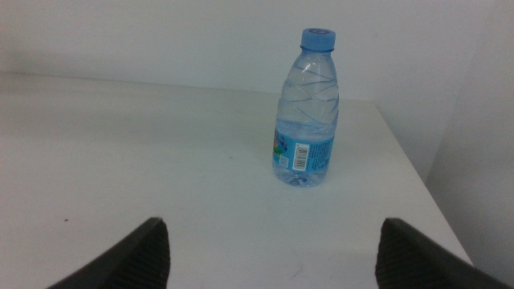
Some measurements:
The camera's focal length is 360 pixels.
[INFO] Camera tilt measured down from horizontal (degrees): 31
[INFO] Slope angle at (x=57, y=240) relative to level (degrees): 0
